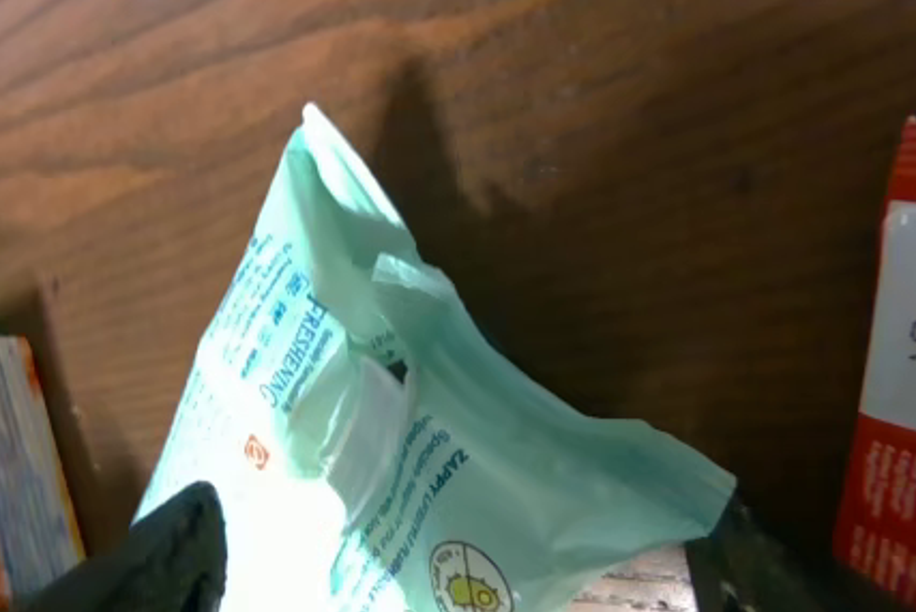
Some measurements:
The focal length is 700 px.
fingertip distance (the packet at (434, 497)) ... 0.006 meters.
